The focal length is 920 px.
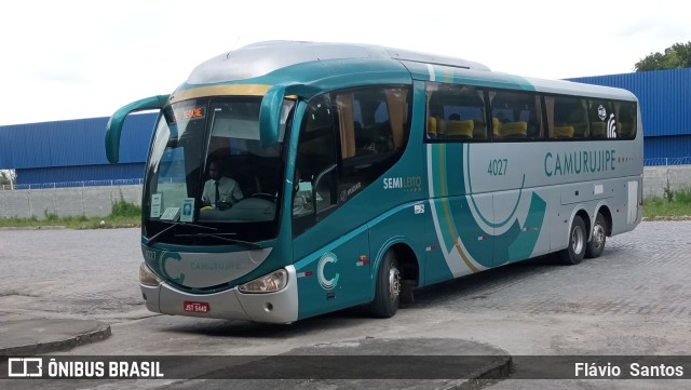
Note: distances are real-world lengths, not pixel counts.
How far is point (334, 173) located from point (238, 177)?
1.28 m

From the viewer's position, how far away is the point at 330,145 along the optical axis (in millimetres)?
11273

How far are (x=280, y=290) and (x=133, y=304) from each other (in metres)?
5.39

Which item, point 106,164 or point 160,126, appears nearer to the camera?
point 160,126

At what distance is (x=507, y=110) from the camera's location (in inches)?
605

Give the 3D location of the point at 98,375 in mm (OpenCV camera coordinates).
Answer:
(-2434, 1779, 9062)

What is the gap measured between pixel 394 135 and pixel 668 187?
26.7 m

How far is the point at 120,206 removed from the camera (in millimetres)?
45969

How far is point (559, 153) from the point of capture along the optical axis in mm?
17000

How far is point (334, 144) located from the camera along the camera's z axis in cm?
1133

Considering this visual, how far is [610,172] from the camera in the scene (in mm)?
19016

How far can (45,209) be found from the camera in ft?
169

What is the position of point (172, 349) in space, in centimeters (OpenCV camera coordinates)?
(-199, 178, 1056)

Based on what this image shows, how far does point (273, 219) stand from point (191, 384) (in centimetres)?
293

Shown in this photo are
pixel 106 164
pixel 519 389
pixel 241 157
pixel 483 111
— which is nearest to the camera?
pixel 519 389

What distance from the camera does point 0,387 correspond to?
342 inches

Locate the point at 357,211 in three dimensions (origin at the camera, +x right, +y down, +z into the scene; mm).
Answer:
(157, 205, 11617)

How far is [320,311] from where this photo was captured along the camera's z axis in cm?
1098

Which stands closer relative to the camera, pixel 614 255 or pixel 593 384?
pixel 593 384

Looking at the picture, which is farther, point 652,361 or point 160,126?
point 160,126

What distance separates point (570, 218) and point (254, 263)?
870cm

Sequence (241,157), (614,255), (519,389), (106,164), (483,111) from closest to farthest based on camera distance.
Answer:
(519,389), (241,157), (483,111), (614,255), (106,164)

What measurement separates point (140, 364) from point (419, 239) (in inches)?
187
